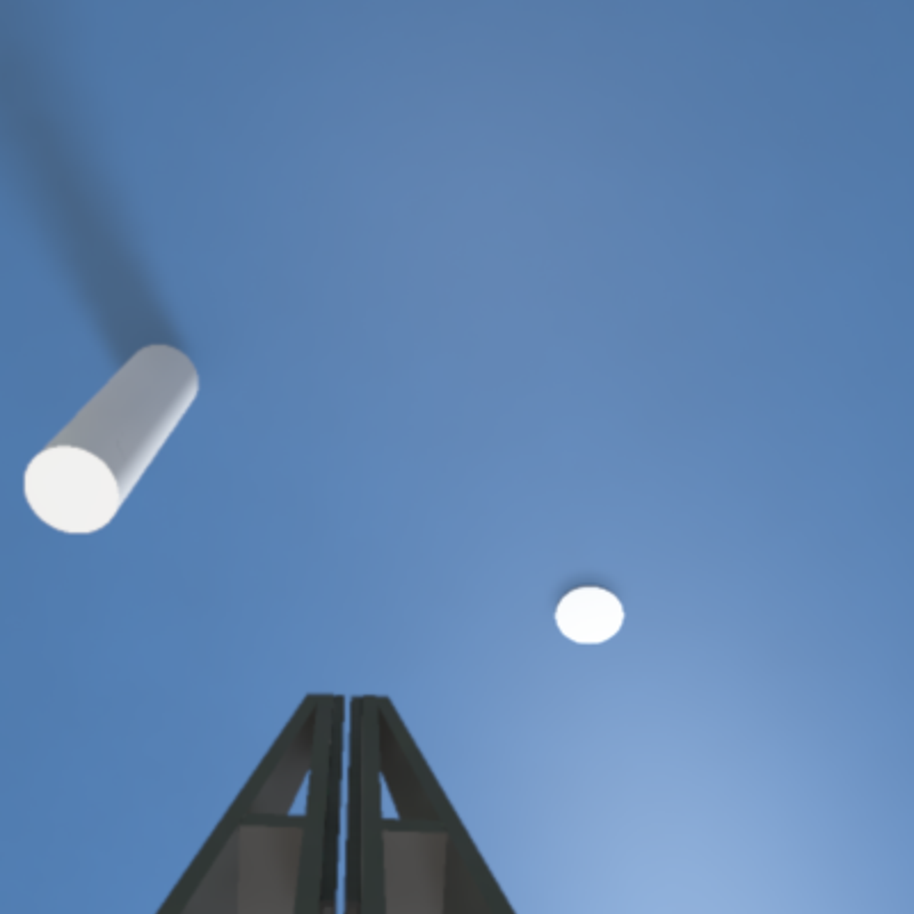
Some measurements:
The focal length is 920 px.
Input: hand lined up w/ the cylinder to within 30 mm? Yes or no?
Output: No
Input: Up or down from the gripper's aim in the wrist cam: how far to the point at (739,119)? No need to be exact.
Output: Up: 100 mm
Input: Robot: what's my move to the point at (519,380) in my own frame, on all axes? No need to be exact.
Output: Right: 55 mm / up: 17 mm / forward: 198 mm
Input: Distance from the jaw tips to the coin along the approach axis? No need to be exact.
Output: 214 mm
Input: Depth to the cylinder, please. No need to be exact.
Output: 251 mm
